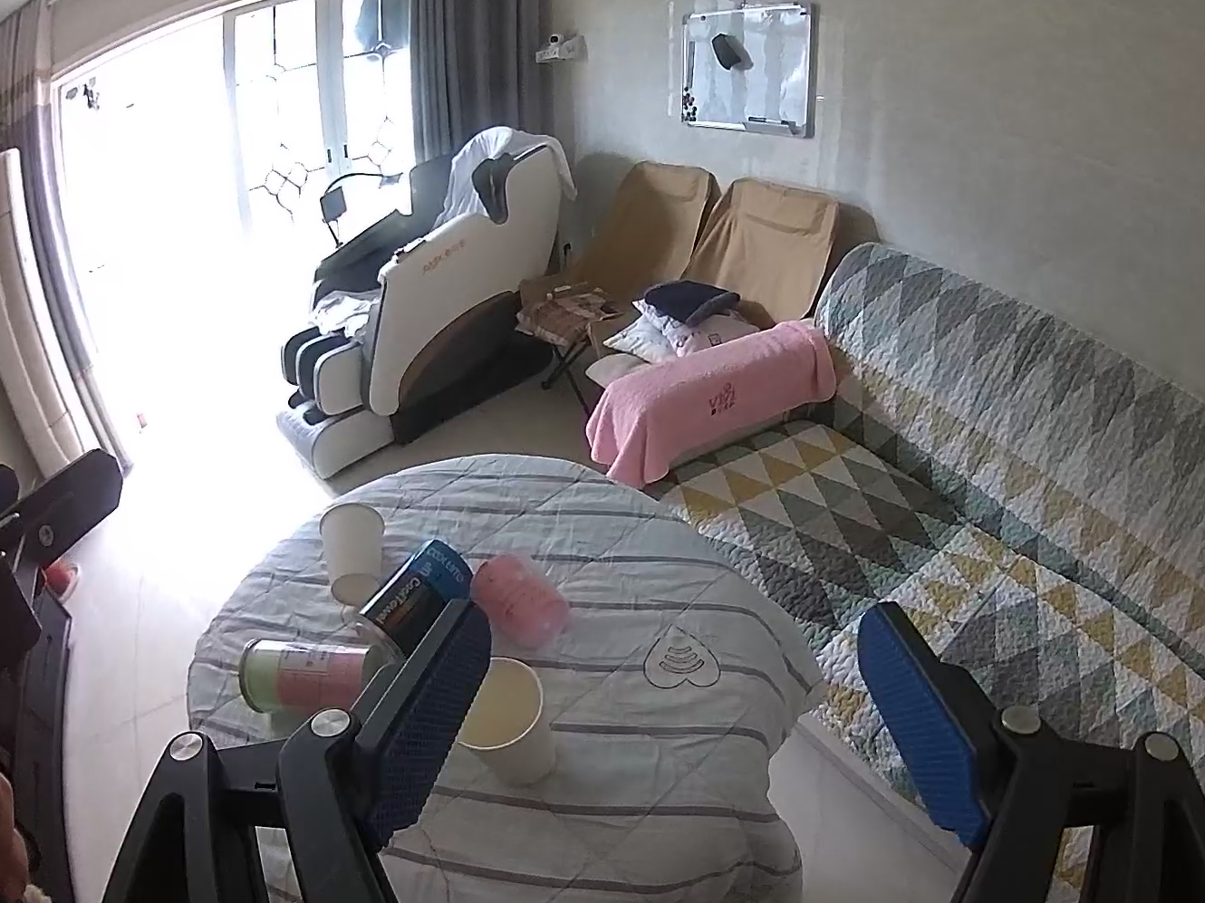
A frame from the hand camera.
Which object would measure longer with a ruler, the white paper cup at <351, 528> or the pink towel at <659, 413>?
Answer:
the pink towel
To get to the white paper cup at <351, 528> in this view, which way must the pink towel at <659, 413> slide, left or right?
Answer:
left
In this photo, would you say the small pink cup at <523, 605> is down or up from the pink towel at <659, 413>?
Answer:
down
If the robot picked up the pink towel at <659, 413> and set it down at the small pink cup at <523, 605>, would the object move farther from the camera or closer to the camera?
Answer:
closer
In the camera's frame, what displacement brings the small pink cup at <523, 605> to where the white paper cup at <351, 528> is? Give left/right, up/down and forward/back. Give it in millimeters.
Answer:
left: 198 millimetres, up: 52 millimetres, forward: 53 millimetres
